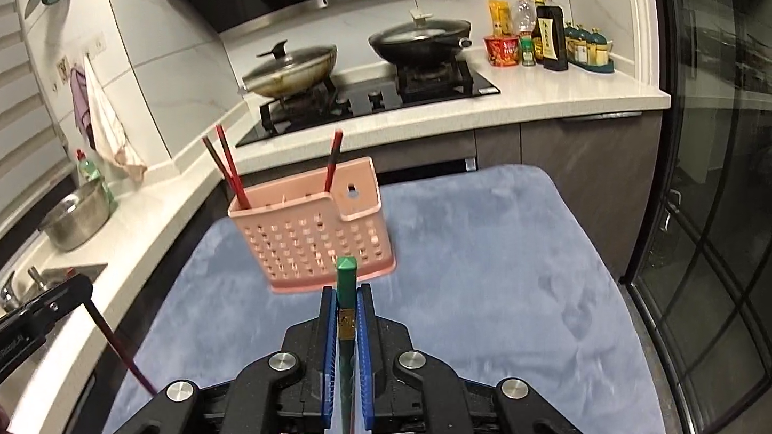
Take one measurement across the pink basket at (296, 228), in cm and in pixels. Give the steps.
Physical size ≈ 17.8 cm
Edges: (249, 246), (382, 214)
Size in pixels = √((382 − 249)² + (246 − 214)²) = 137 px
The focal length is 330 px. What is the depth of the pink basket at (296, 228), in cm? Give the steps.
Distance = focal length × physical size ÷ size in pixels = 330 × 17.8 ÷ 137 = 42.9 cm
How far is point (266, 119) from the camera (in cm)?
100.0
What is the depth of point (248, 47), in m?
1.192
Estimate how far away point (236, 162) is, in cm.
83.6
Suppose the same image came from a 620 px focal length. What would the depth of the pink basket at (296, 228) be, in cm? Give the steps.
Distance = focal length × physical size ÷ size in pixels = 620 × 17.8 ÷ 137 = 80.6 cm
